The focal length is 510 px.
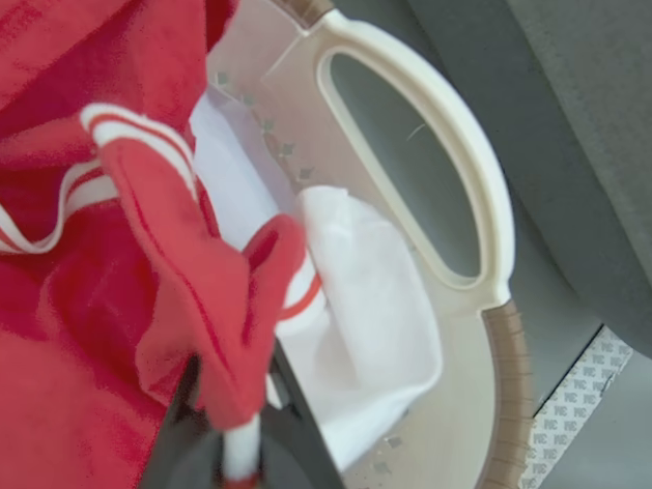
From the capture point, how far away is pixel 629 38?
0.259 m

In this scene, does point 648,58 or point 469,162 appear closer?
point 469,162

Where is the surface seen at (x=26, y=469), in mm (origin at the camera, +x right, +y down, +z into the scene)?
(-97, 74, 145)

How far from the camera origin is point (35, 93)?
0.147 m

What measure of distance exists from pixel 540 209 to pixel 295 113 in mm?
213

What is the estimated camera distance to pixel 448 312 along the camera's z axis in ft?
0.624

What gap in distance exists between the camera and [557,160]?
1.030 feet

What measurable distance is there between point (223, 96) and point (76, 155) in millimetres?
73

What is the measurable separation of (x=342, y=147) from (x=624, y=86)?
156 millimetres

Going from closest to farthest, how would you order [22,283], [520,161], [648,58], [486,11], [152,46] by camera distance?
[152,46] < [22,283] < [648,58] < [486,11] < [520,161]

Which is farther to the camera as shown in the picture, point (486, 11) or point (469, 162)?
point (486, 11)

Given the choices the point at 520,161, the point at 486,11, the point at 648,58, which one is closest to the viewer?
the point at 648,58

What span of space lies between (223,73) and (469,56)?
0.174 metres

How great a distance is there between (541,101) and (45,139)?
25.3 cm

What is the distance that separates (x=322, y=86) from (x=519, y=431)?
0.130 meters

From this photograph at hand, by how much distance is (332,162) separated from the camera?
20.1 cm

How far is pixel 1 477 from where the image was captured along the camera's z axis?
5.55 inches

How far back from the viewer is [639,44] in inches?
10.15

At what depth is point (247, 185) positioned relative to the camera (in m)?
0.223

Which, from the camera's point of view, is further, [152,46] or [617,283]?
[617,283]

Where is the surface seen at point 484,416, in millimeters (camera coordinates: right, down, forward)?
(51, 56, 172)

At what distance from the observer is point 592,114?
0.287m

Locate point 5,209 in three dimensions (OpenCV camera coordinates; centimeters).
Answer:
(-10.7, -1.3, 15.7)
